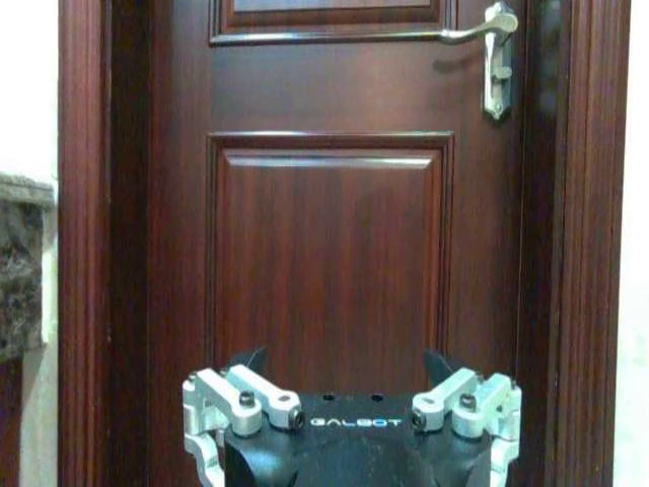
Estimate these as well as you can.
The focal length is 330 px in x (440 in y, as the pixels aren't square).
The surface at column 136, row 294 is how far from the camera?
=> The depth at the surface at column 136, row 294 is 590 mm.
What is the distance between the surface at column 560, row 378 and the surface at column 136, row 294, measured point to point?
=> Measured in 3D, the distance from the surface at column 560, row 378 to the surface at column 136, row 294 is 688 mm.
Range to the surface at column 145, row 161?
=> The distance between the lens and the surface at column 145, row 161 is 603 mm.
Tell which is farther away: the surface at column 123, row 80 or the surface at column 560, row 378.
=> Between the surface at column 123, row 80 and the surface at column 560, row 378, the greater distance from the camera belongs to the surface at column 123, row 80.
